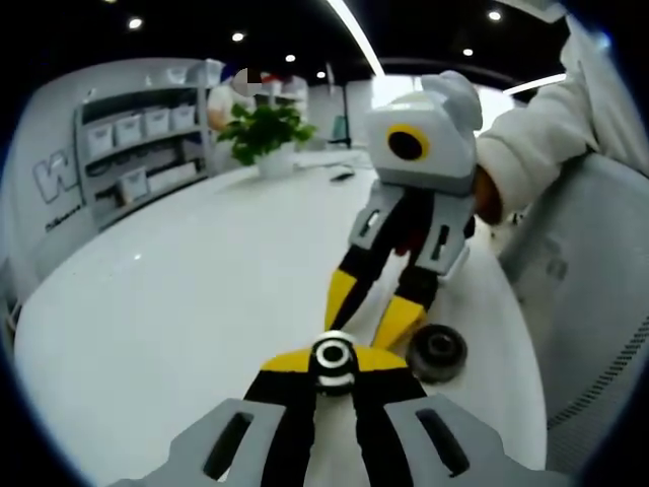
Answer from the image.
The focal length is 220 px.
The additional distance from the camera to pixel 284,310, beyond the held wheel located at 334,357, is 0.062 m.
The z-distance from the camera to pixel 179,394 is 0.102 m.
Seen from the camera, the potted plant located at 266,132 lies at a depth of 0.628 m.
